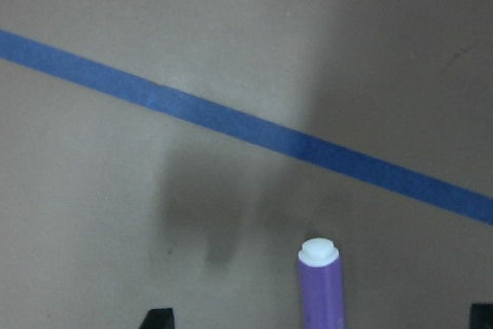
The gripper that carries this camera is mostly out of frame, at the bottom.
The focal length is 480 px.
Which side of the fingers is the purple pen on, and how far over?
0.1 inches to the right to line up with the purple pen.

Estimate the camera's range to the purple pen.
I'd say 7.0 inches.

Up-down offset from the TCP line to the purple pen, per the wrist camera?
A correction of 0.2 inches up.

